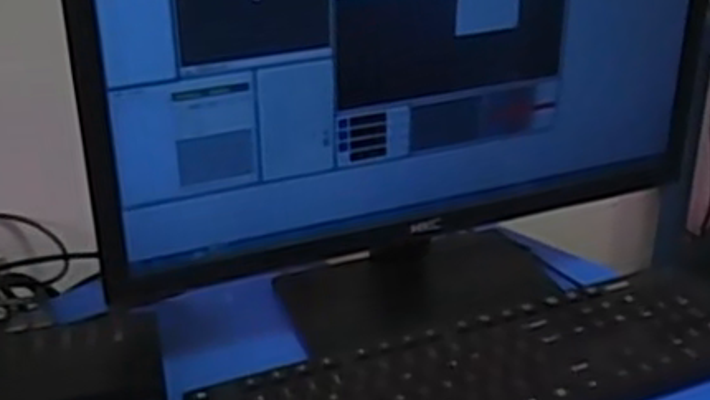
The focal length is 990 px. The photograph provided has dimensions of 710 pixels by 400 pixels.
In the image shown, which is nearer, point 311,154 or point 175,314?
point 311,154

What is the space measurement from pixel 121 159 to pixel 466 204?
11.21 inches

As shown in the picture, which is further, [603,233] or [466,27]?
[603,233]

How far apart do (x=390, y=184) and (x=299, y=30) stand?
15.4 centimetres

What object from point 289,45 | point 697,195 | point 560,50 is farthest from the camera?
point 697,195

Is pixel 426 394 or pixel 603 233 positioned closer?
pixel 426 394

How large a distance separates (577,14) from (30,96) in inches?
19.77

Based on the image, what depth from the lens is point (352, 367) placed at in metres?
0.723

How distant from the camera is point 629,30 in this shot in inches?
30.28

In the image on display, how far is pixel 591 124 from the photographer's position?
2.621 ft

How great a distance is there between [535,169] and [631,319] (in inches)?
5.56

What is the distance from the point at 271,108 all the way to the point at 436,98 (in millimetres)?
130

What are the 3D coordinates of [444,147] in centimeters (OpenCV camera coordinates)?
(7.0, -4.1, 77.0)

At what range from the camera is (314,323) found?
82.2 cm

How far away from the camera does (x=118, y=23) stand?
24.82 inches

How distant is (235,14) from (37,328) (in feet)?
0.918

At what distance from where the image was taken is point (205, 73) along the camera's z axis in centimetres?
67.1

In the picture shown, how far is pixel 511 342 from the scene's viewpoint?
28.91 inches

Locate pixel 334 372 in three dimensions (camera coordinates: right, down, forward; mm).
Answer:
(-15, 124, 718)

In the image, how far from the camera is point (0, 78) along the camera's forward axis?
2.962 ft

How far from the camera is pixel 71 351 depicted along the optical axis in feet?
2.352

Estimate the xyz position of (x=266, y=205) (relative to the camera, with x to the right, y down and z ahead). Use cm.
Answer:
(-6.5, 0.4, 73.9)

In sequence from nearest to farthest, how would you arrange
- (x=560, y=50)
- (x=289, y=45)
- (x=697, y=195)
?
(x=289, y=45)
(x=560, y=50)
(x=697, y=195)
